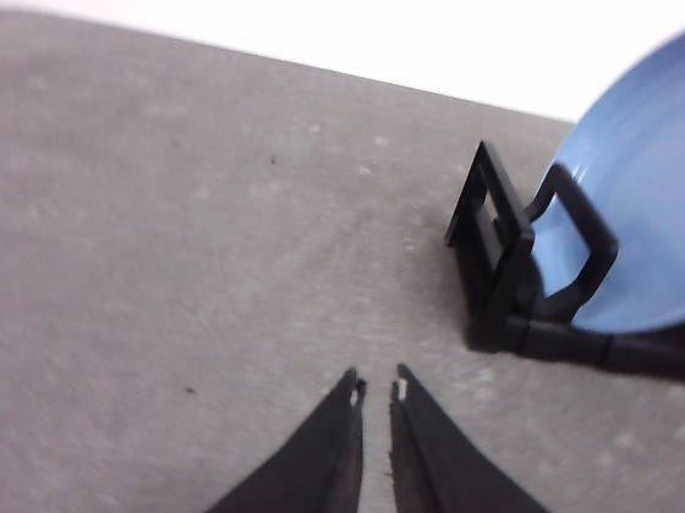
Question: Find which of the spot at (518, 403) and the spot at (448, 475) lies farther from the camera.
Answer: spot at (518, 403)

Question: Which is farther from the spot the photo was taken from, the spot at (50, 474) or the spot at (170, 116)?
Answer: spot at (170, 116)

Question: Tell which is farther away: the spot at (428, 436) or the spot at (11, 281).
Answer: spot at (11, 281)

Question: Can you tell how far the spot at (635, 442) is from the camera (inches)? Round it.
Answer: 11

